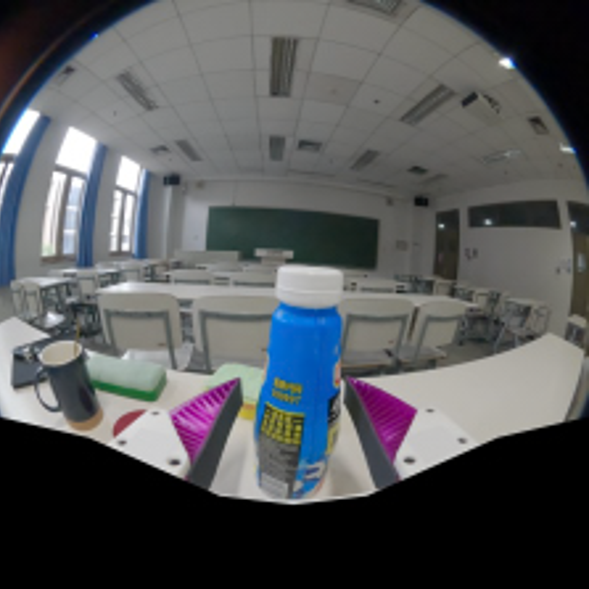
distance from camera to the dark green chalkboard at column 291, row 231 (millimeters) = 5728
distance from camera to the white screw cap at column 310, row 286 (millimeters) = 117
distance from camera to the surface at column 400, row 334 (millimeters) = 1110
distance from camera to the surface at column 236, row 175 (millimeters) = 5319
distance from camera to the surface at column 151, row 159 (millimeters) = 3583
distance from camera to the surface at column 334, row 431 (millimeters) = 134
